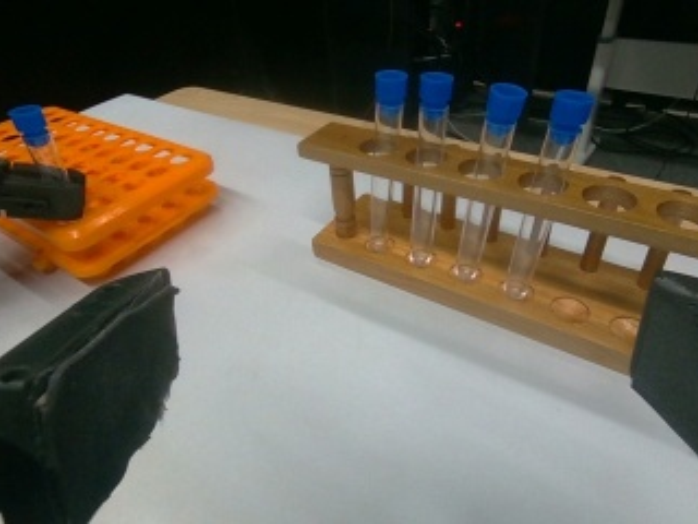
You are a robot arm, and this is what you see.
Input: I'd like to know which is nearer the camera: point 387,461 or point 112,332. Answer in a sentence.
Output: Between point 387,461 and point 112,332, the one closer to the camera is point 112,332.
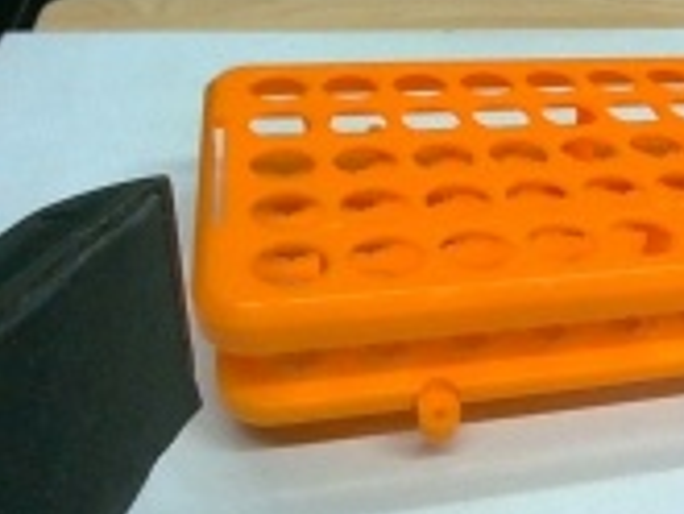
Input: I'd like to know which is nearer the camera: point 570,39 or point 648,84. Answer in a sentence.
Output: Between point 570,39 and point 648,84, the one closer to the camera is point 648,84.
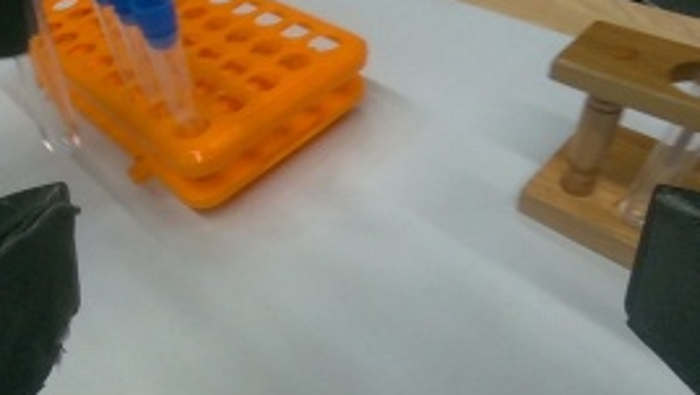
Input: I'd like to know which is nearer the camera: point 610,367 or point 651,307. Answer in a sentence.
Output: Between point 610,367 and point 651,307, the one closer to the camera is point 651,307.
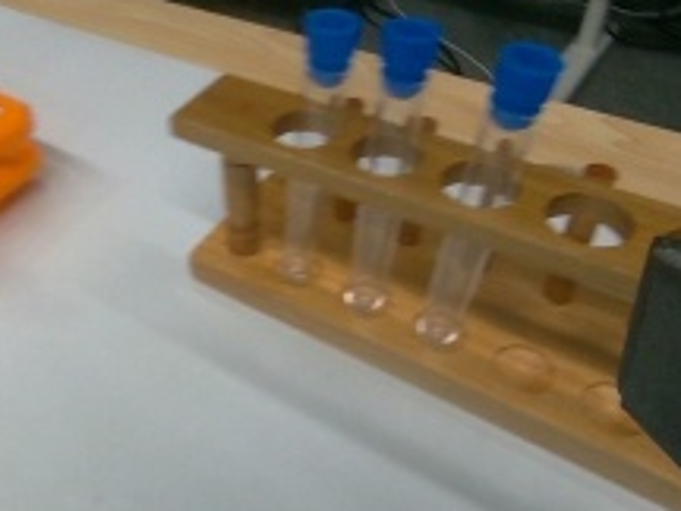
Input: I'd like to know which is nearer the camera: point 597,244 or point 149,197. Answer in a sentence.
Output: Between point 597,244 and point 149,197, the one closer to the camera is point 597,244.
